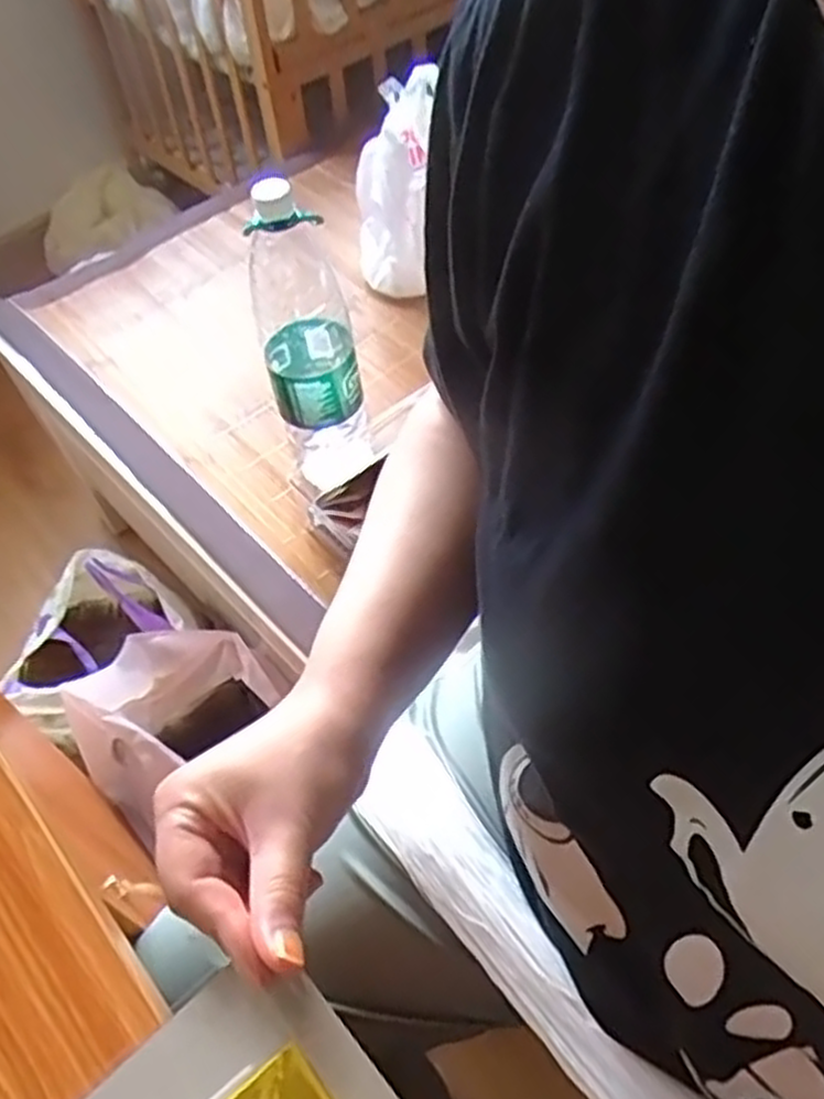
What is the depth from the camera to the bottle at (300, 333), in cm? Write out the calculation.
Opposite edges: (268, 176), (337, 486)
Physical size parallel to the image plane ≈ 30.4 cm
Size in the image = √((337 − 268)² + (486 − 176)²) = 318 px
Focal length ≈ 840 px
Depth = focal length × physical size / size in the image = 840 × 30.4 / 318 = 80.3 cm
